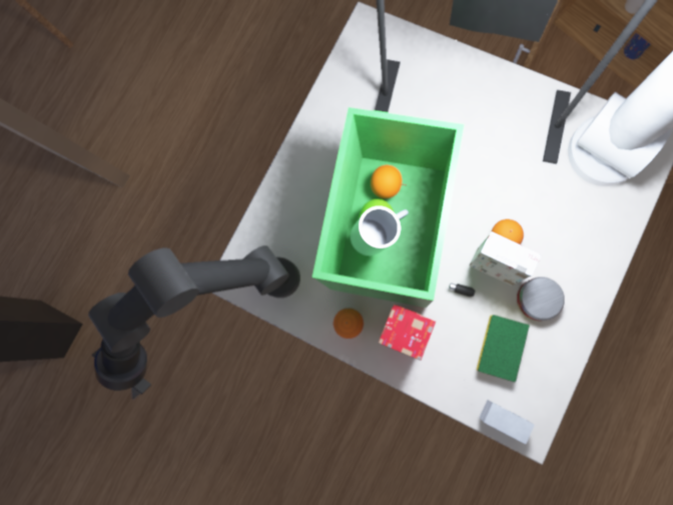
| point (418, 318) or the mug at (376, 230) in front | point (418, 318) |
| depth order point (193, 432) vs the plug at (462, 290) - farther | point (193, 432) |
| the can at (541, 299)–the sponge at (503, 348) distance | 119 mm |
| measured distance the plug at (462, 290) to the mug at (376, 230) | 209 mm |
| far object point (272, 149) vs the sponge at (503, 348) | point (272, 149) |
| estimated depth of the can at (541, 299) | 951 mm |
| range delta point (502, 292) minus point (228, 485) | -777 mm |
